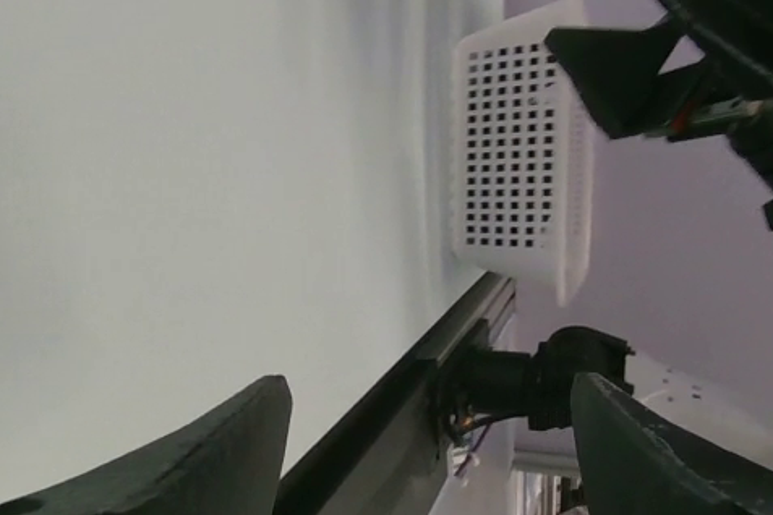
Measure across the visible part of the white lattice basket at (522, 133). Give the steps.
Real size ≈ 21.7 cm
Edge pixels: (522, 278), (525, 13)
Apparent size = √((525 - 522)² + (278 - 13)²) = 265 px
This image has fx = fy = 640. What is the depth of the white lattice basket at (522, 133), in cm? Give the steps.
Depth = focal length × real size / apparent size = 640 × 21.7 / 265 = 52.4 cm
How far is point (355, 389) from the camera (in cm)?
38.7
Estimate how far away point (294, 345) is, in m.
0.31
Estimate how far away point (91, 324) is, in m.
0.19
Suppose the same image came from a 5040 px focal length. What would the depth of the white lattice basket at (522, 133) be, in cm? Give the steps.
Depth = focal length × real size / apparent size = 5040 × 21.7 / 265 = 412.7 cm
